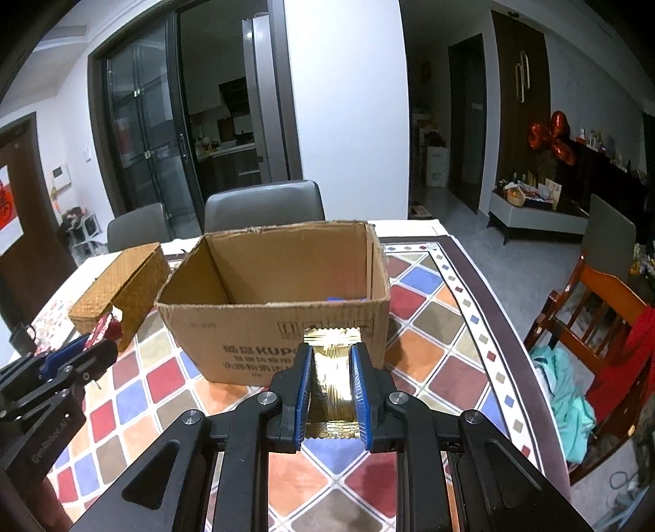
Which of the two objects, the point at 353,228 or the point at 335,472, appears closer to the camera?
the point at 335,472

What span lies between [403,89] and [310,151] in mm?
615

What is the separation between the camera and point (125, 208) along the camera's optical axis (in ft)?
4.907

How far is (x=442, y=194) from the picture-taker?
298.7cm

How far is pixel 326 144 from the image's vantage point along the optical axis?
3.939ft

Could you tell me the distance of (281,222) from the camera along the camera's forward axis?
0.703m

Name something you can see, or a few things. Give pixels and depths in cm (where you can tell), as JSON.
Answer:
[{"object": "box floor", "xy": [344, 298]}, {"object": "gold snack packet", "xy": [332, 377], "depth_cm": 11.2}]

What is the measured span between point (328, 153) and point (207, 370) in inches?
49.26

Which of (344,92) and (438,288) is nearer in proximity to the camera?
(438,288)

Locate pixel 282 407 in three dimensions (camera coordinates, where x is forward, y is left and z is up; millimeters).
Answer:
(77, 17, -42)

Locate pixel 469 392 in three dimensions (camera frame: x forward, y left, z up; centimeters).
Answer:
(26.3, -17.4, -13.9)

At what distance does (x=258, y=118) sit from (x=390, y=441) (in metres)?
1.720

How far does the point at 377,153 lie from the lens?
48.05 inches

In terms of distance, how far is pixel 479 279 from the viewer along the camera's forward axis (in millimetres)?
430

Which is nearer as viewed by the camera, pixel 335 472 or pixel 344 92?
pixel 335 472

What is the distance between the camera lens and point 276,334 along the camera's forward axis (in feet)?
0.734

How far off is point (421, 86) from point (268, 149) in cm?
304.4

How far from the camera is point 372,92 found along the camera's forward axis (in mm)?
1011
